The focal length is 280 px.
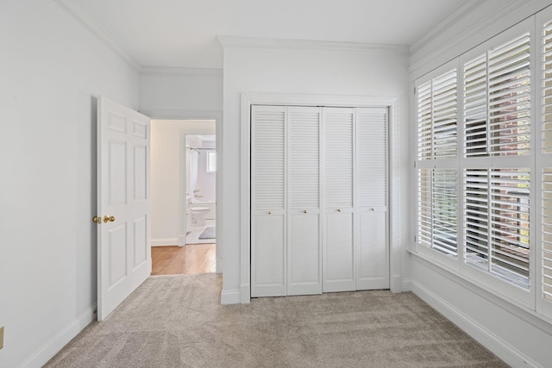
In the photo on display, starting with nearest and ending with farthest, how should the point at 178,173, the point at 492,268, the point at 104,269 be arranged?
the point at 492,268, the point at 104,269, the point at 178,173

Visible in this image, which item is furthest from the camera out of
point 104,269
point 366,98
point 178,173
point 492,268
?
point 178,173

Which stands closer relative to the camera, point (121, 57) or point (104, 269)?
point (104, 269)

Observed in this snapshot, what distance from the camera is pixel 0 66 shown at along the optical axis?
1.60m

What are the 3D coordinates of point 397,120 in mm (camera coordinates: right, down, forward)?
(1328, -699, 3041)

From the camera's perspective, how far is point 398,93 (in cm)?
306

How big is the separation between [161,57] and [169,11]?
1.05 m

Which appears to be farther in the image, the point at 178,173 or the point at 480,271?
the point at 178,173

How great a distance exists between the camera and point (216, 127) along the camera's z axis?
12.5ft

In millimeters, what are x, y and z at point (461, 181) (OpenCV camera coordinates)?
(1543, -22, 2314)

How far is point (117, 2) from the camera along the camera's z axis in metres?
2.23

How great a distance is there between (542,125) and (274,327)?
237 cm

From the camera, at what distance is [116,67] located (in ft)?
9.84

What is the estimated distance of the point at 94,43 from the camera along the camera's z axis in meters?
2.57

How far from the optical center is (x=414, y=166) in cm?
297

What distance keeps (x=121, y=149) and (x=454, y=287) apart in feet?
11.2

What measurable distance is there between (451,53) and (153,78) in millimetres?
3400

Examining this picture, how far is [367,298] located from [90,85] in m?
3.38

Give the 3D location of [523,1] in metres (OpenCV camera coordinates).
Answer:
(1.59, -1.18, 1.79)

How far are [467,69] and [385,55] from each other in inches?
38.3

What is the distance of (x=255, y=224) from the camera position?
2.90 meters

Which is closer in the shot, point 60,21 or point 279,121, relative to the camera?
point 60,21

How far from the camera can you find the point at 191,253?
15.3ft
